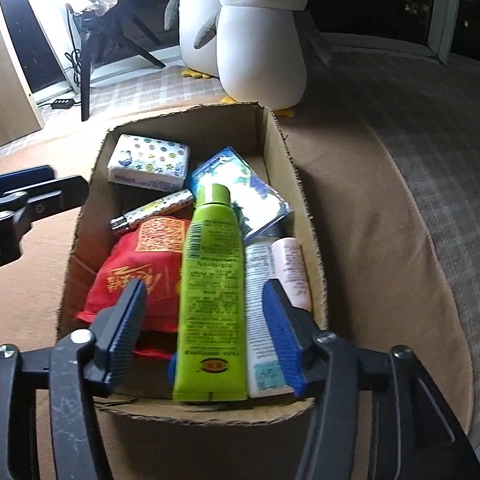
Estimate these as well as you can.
[request] depth from camera for the green tube
[centimetres] Roughly is fine.
[reply] around 15 centimeters
[request] How wide is the green tube where the fingers would close on it (centimetres)? Roughly is fine.
[reply] around 4 centimeters
[request] Checking: how far is the blue packet from my camera right now (centimetres)? Roughly is fine.
[reply] around 21 centimeters
